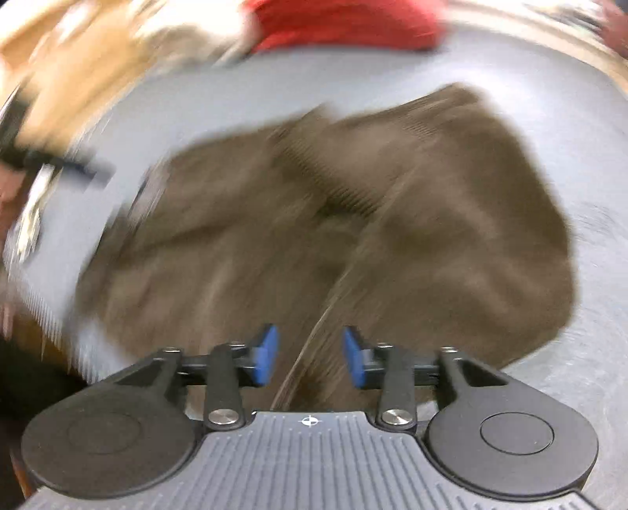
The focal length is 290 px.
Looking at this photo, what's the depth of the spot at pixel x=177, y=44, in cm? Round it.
74
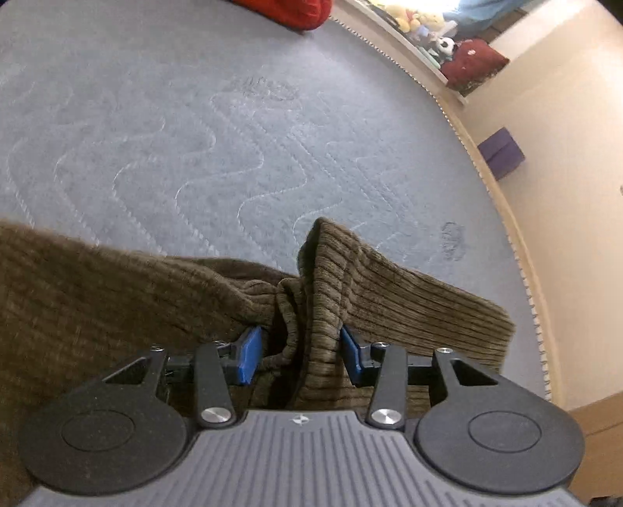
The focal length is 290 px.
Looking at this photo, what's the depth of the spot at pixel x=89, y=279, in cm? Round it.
11
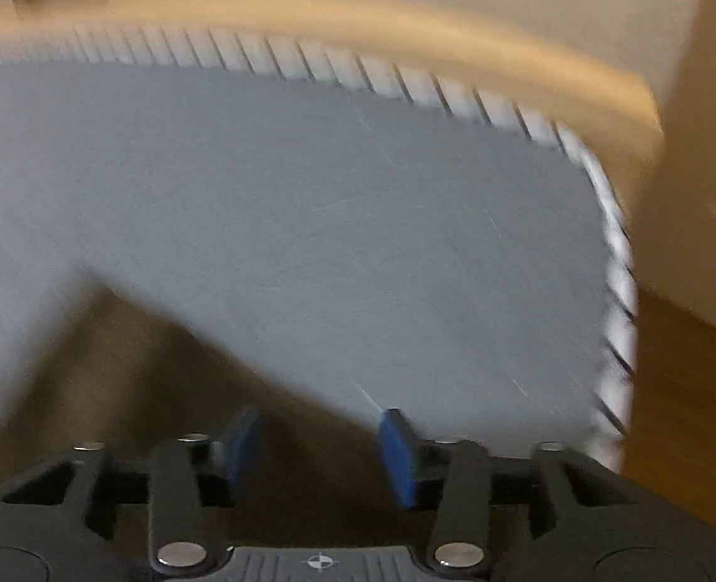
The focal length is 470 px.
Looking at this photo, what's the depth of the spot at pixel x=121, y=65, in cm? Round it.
32
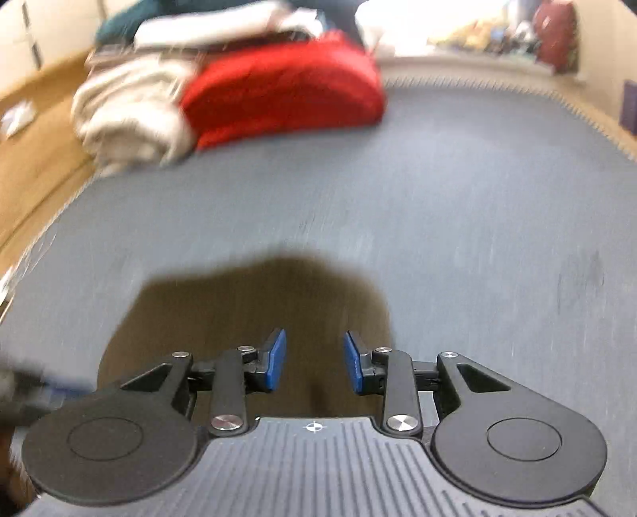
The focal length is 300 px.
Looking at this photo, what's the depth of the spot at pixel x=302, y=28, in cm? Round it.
64
